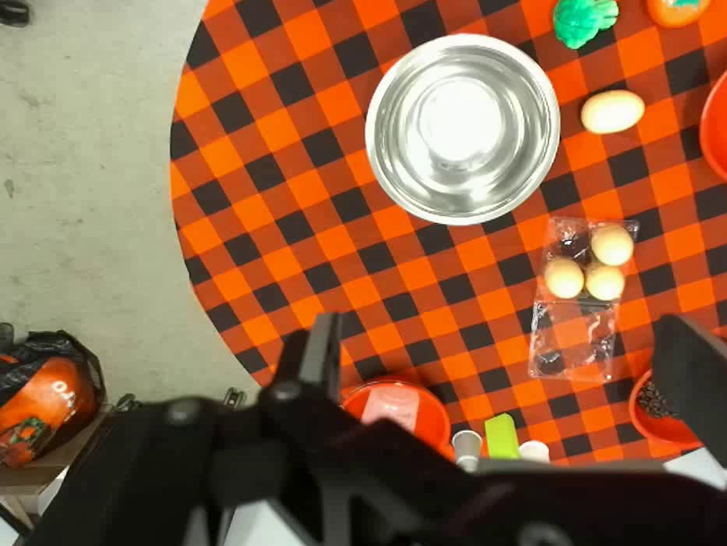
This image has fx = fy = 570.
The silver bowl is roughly 0.203 meters across.
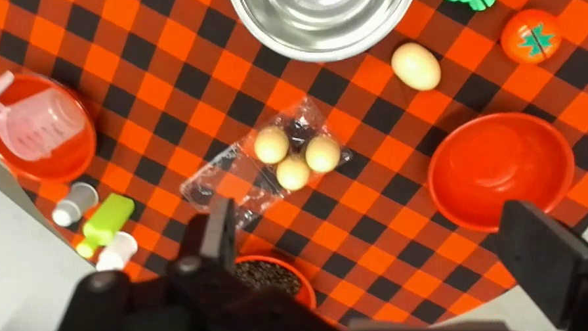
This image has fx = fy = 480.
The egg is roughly 0.063 meters across.
